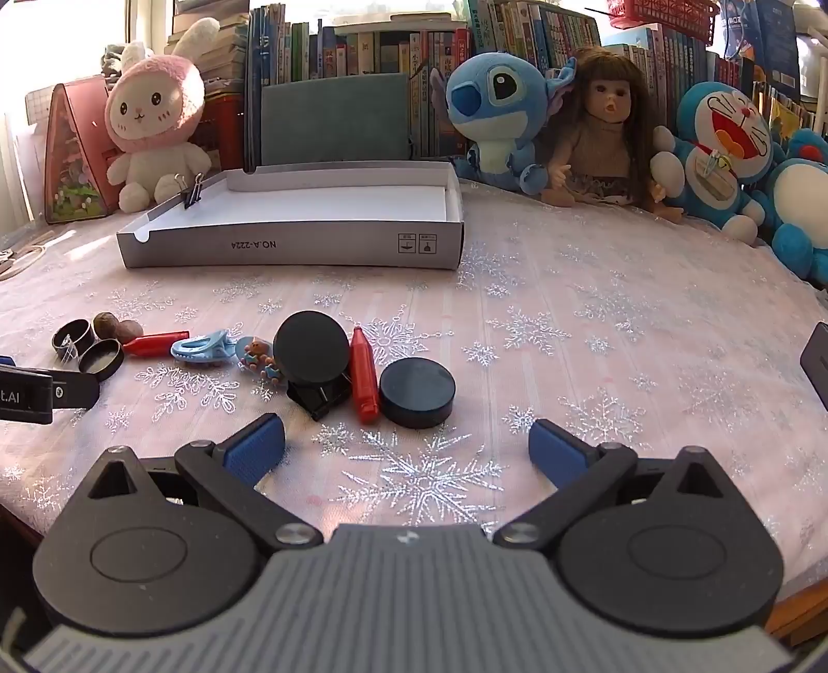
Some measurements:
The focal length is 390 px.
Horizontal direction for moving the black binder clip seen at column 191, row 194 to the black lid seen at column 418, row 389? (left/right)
Right

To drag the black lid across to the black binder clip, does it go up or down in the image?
Up

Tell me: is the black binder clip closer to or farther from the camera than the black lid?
Farther

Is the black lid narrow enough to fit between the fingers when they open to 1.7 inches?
Yep

